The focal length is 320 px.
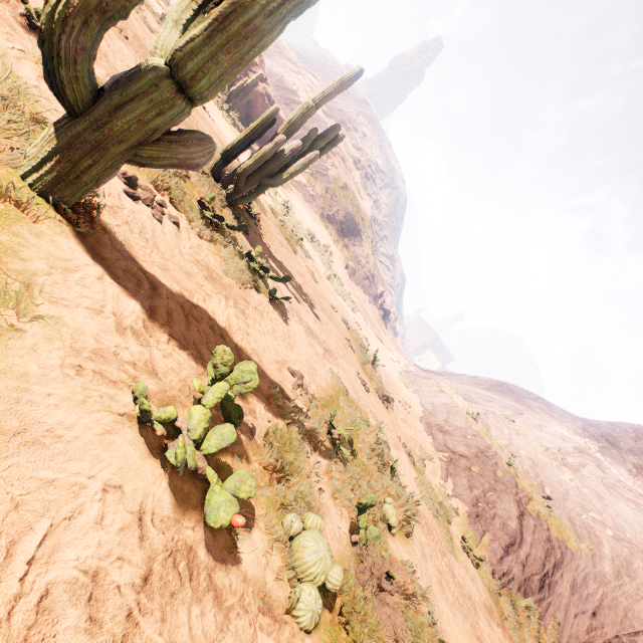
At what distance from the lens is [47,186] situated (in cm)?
225

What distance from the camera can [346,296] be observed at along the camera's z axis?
2066 cm

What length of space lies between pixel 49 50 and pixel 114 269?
135cm

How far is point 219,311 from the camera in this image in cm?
390

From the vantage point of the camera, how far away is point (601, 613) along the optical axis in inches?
444

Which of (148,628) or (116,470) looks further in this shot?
(116,470)

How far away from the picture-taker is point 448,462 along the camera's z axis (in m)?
12.0

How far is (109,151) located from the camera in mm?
2232

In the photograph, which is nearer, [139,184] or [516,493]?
[139,184]

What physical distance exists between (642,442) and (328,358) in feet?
150

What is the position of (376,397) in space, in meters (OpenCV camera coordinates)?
(1.71, 2.37, 10.05)

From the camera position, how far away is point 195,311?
336 centimetres

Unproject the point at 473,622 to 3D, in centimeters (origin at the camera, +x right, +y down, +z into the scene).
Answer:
(271, 536, 573)

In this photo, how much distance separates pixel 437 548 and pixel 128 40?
42.9 ft

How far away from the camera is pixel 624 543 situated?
13539mm

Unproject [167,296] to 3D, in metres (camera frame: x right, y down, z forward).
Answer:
(-1.45, -0.23, 3.03)

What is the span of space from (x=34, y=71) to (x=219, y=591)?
15.5 feet

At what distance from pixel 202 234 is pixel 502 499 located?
42.2 ft

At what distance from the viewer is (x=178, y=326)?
2.87m

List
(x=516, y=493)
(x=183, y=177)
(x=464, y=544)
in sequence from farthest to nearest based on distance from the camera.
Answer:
(x=516, y=493) → (x=464, y=544) → (x=183, y=177)

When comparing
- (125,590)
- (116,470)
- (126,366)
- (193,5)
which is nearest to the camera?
(125,590)

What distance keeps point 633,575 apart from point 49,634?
1915 centimetres

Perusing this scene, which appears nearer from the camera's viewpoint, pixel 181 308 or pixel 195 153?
pixel 195 153
